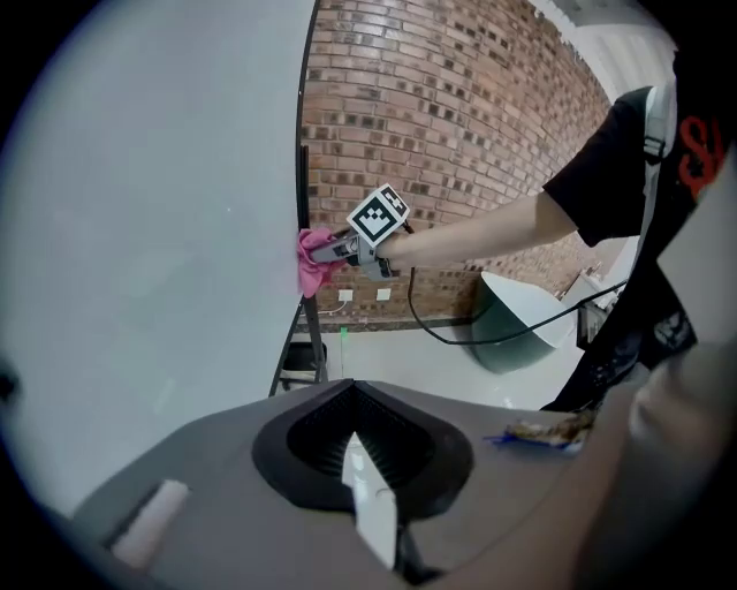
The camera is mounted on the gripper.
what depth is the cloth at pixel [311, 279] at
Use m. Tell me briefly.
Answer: The depth of the cloth at pixel [311, 279] is 0.351 m.
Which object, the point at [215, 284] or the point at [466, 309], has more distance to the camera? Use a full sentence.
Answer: In terms of distance to the camera, between the point at [215, 284] and the point at [466, 309] the larger belongs to the point at [466, 309].
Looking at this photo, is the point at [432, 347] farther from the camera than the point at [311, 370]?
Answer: Yes.
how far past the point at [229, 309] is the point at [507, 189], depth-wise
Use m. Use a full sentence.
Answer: The depth of the point at [507, 189] exceeds that of the point at [229, 309] by 0.588 m.
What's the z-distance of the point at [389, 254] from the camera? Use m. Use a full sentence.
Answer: The point at [389, 254] appears at a camera distance of 0.286 m.
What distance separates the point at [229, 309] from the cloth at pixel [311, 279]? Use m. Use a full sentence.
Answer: Taking depth into account, the point at [229, 309] and the cloth at pixel [311, 279] are 0.218 m apart.
